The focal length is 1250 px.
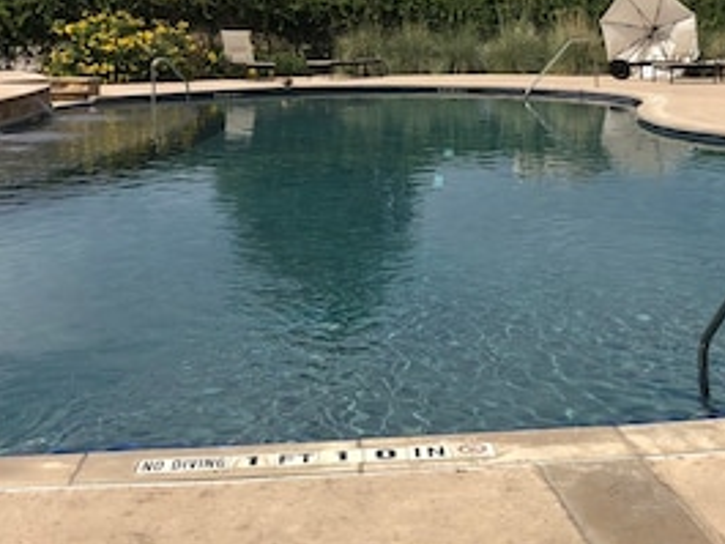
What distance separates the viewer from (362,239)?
10.7 meters

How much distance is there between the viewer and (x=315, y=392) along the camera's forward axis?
21.7ft

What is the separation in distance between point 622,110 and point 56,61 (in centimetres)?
1214

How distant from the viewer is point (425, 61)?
2837 cm

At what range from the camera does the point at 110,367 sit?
23.7 feet

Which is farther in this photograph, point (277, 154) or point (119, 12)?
point (119, 12)

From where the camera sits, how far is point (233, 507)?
4.25m

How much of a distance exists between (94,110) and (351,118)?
4.74 metres

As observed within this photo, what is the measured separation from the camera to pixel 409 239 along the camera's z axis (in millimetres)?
10534

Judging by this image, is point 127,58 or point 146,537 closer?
point 146,537

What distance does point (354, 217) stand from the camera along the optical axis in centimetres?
1170

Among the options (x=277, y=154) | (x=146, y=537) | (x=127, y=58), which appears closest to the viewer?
(x=146, y=537)

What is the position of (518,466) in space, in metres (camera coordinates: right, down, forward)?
(0.56, 0.69, 4.47)

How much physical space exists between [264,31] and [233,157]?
47.7ft

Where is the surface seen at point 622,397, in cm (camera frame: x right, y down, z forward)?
(130, 63, 621)

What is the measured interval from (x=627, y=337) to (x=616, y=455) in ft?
9.19

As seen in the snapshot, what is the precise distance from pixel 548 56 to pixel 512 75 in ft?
3.54

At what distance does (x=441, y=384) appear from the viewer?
261 inches

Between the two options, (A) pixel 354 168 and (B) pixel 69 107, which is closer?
(A) pixel 354 168

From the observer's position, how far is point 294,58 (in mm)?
27661

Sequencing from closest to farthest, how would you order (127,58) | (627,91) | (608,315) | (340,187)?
(608,315)
(340,187)
(627,91)
(127,58)

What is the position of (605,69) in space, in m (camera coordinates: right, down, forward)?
(5.43, -4.53, 27.37)

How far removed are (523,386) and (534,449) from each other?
1.89 metres
